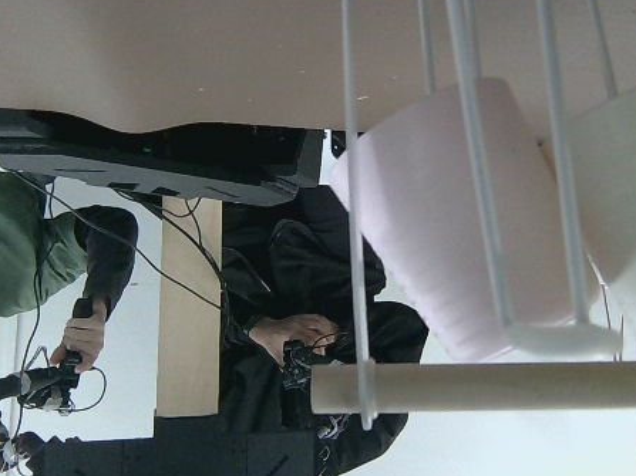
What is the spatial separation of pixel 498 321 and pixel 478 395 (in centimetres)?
4.0

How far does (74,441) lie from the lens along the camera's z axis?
103.4cm

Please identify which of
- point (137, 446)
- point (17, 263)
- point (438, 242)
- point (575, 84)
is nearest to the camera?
point (438, 242)

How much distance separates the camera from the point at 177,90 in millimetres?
430

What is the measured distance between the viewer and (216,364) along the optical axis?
42.15 inches

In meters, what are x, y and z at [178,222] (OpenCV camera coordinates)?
(-0.222, -0.025, 1.077)

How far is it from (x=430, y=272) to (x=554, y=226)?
0.04 meters

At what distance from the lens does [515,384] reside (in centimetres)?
17.8

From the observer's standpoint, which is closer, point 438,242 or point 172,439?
point 438,242

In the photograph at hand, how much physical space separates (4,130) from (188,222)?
598 millimetres

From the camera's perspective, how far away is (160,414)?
3.473ft

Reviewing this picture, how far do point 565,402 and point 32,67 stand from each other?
35.0 cm

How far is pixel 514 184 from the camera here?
209 millimetres

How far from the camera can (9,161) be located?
548 mm

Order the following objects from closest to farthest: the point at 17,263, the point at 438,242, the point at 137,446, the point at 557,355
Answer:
the point at 557,355 < the point at 438,242 < the point at 137,446 < the point at 17,263

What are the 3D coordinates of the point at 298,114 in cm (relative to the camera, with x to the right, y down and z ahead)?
(-1.4, -9.0, 47.8)

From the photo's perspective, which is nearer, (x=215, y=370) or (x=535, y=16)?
(x=535, y=16)

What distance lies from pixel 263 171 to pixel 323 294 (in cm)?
91.5

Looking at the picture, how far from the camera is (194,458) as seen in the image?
3.437ft

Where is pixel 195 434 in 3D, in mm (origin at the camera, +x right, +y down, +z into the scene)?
(-189, 305, 1054)

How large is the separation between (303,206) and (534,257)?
1.21 m

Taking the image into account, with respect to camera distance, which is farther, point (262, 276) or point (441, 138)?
point (262, 276)

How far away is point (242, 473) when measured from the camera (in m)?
1.06
